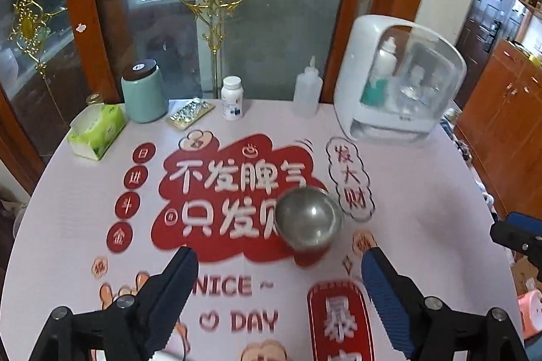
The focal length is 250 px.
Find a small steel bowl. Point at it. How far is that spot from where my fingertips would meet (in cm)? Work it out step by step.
Where the fingertips would meet: pixel (276, 250), depth ≈ 13.1 cm
Small steel bowl: pixel (309, 216), depth ≈ 41.6 cm
Forward = object depth - fingertip depth = 41.6 - 13.1 = 28.5 cm
Right of the fingertips ≈ 5.5 cm
Down from the fingertips ≈ 1.9 cm
Distance = sqrt(forward^2 + right^2 + down^2) = sqrt(28.5^2 + 5.5^2 + 1.9^2) = 29.1 cm
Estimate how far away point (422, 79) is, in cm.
47.3
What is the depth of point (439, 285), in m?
0.38
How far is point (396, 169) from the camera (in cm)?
54.8
